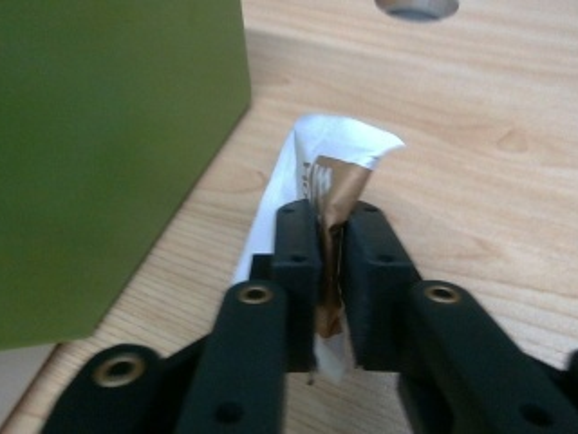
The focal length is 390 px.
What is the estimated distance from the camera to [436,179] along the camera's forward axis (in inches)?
6.07

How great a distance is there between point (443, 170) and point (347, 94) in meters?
0.060

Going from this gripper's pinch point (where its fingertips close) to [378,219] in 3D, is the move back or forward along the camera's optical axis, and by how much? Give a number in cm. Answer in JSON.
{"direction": "back", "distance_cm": 1.9}

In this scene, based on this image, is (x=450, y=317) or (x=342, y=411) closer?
(x=450, y=317)

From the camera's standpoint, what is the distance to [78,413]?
0.050 meters

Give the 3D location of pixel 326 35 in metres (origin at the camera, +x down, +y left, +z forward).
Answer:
(-0.101, -0.020, 0.217)

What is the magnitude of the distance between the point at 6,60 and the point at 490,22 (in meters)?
0.238

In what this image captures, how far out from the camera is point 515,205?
0.481 feet

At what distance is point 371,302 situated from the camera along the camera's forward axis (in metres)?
0.076

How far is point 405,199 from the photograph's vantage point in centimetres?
14.9

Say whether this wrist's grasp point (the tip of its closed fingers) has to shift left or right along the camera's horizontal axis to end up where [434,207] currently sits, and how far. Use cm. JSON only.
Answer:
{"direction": "right", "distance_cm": 4.6}

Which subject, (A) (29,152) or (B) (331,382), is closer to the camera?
(A) (29,152)

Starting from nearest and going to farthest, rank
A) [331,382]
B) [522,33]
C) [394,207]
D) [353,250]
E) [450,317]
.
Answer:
[450,317], [353,250], [331,382], [394,207], [522,33]

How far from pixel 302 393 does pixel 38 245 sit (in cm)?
7.7

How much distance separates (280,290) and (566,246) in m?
0.116

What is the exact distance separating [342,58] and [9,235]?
17.2 centimetres

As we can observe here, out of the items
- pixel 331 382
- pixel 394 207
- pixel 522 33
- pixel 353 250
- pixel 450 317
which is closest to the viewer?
pixel 450 317

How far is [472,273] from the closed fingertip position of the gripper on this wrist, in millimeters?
57

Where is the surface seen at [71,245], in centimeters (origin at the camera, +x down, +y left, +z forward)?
(0.7, 5.6, 10.1)

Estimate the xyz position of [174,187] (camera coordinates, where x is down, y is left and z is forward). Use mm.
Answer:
(-11, 41, 139)

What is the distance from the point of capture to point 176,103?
0.125 metres

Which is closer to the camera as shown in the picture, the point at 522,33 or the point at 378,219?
the point at 378,219

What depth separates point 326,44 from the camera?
212 millimetres

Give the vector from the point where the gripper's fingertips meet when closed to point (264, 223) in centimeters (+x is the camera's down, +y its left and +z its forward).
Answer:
(-0.4, 1.6, 1.1)

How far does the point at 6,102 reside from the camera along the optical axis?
74mm

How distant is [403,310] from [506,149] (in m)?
0.123

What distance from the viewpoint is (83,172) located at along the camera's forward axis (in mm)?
98
